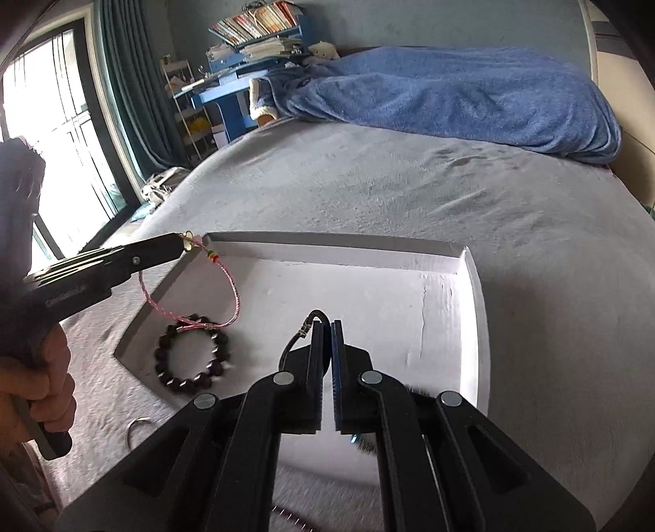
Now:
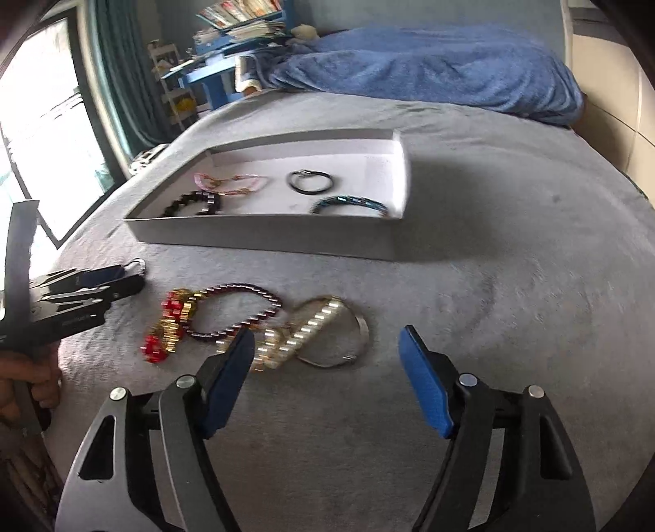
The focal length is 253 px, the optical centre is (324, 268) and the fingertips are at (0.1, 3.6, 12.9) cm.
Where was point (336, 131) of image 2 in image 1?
[379, 239]
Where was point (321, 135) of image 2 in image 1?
[359, 241]
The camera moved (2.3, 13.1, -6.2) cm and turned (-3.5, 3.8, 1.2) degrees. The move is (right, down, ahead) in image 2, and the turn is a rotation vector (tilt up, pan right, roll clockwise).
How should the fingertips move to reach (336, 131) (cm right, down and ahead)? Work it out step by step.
Same point in image 1: (379, 239)
Lens distortion: too large to triangulate
Depth by eye ≈ 28.6 cm
Right of the camera ≈ 1.5 cm
Down from the camera ≈ -17.2 cm
Offset = (right, down, depth) − fingertips = (1.5, -17.2, 28.6) − (0.1, 3.6, 12.9) = (1.4, -20.8, 15.7) cm
Between the fingers? no
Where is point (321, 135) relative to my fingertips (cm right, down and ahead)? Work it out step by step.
Same point in image 1: (359, 241)
Lens distortion: too large to triangulate
Depth by eye ≈ 29.3 cm
Right of the camera ≈ -0.3 cm
Down from the camera ≈ -17.0 cm
Offset = (right, down, depth) − fingertips = (-0.3, -17.0, 29.3) − (0.1, 3.6, 12.9) = (-0.4, -20.6, 16.4) cm
Between the fingers? no
